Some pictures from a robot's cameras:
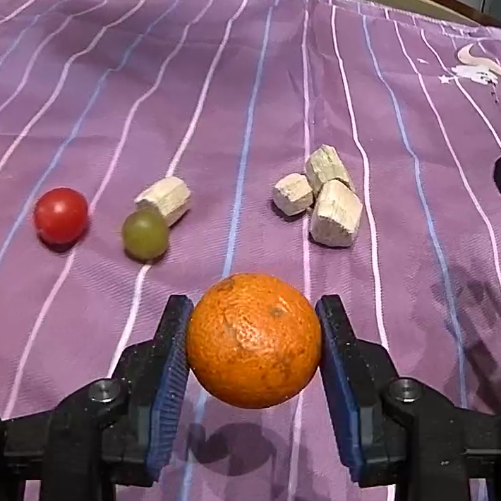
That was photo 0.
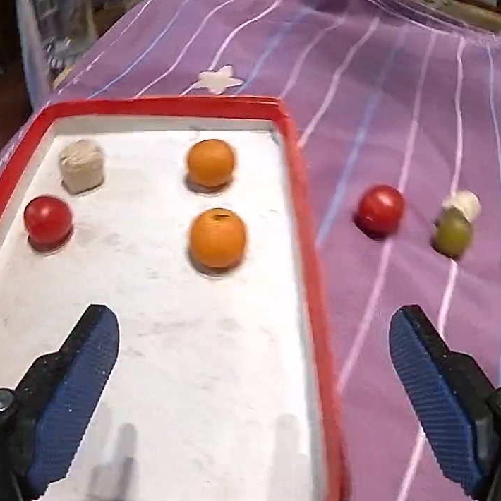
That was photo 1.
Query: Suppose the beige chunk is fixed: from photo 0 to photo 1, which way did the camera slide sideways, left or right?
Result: right
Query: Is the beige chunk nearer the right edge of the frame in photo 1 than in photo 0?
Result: no
